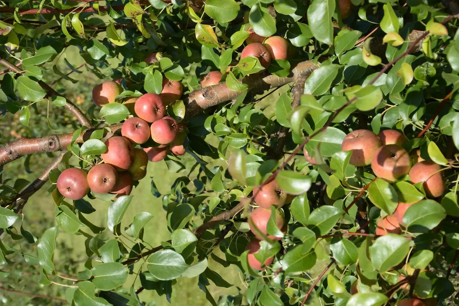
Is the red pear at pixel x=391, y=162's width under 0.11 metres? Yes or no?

Yes

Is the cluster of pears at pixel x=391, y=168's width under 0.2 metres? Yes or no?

Yes

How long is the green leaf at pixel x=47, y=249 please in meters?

0.060 metres

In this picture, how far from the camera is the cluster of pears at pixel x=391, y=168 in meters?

0.713 metres

